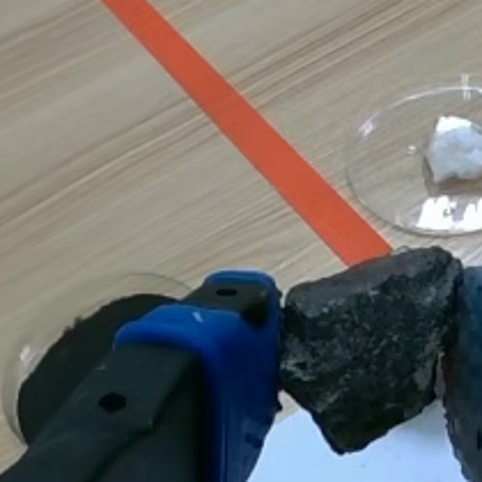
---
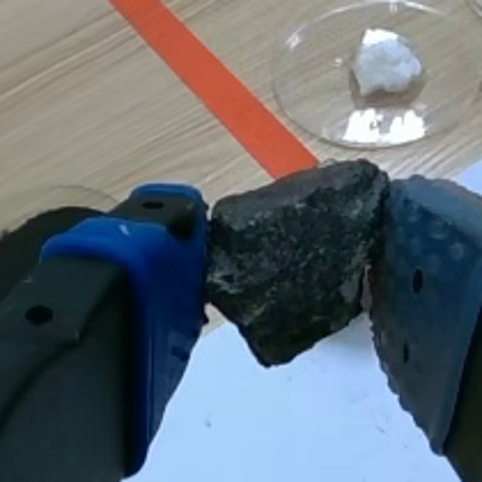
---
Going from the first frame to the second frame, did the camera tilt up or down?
down
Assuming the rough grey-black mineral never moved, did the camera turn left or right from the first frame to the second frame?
right
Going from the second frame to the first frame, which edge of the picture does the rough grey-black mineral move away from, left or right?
left
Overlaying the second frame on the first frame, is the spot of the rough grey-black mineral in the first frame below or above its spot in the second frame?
below
